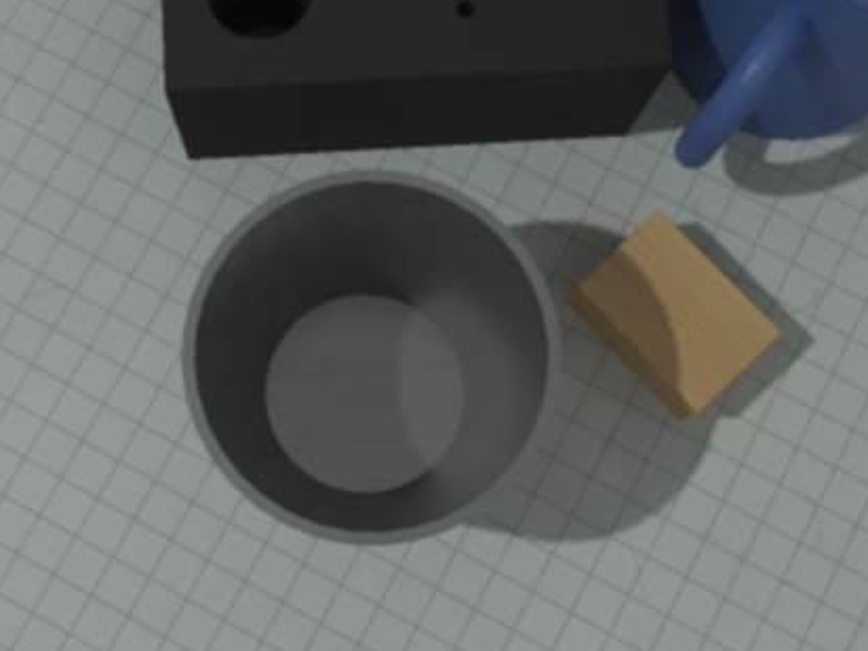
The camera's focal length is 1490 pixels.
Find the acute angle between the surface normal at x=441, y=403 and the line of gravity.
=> about 0 deg
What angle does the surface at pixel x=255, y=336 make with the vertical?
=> about 10 deg
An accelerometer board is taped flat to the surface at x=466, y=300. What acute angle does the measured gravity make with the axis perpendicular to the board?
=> about 80 deg
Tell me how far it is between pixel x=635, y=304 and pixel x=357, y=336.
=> about 0.08 m
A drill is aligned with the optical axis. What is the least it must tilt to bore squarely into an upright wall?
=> about 80 deg
